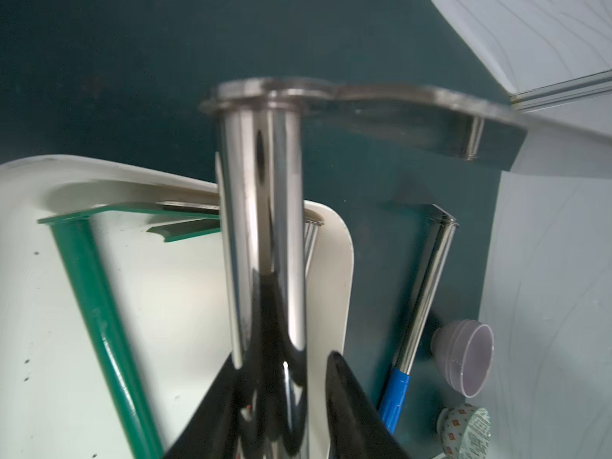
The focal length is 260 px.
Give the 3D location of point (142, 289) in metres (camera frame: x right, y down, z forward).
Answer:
(-0.132, 0.045, 0.198)

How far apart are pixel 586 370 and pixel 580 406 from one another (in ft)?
0.205

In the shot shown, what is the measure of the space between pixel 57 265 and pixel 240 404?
0.175 metres

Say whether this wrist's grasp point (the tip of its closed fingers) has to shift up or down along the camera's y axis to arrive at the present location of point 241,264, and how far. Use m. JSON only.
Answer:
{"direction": "up", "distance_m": 0.038}

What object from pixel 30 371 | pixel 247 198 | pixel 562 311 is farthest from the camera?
pixel 562 311

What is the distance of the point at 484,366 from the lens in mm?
464

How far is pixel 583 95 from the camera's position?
54.9 centimetres

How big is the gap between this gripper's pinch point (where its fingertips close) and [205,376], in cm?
18.5

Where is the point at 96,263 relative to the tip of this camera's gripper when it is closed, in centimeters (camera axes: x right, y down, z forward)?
(-13.8, -2.7, 7.1)

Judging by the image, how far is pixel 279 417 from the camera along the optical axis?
0.084 metres

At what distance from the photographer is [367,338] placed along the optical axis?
1.216 feet

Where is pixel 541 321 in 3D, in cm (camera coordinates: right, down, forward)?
(45.7, 16.8, 54.2)

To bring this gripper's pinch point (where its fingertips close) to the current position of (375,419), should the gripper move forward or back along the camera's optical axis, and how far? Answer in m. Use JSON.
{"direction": "back", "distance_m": 0.025}

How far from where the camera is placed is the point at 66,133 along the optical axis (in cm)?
16.5

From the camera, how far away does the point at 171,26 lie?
0.644 feet

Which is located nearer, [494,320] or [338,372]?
[338,372]

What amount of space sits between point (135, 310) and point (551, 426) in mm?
735

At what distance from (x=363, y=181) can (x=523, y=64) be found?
1.493 feet

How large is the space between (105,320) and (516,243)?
707 millimetres

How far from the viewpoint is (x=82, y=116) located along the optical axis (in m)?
0.170

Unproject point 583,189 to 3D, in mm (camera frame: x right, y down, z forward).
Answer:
(520, -71, 524)

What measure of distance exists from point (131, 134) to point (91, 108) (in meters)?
0.029

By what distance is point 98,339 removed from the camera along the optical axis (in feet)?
0.557

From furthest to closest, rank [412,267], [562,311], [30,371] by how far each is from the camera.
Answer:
[562,311], [412,267], [30,371]

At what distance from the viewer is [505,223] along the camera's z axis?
583 mm

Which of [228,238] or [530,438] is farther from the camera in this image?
[530,438]

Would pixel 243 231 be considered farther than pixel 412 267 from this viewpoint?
No
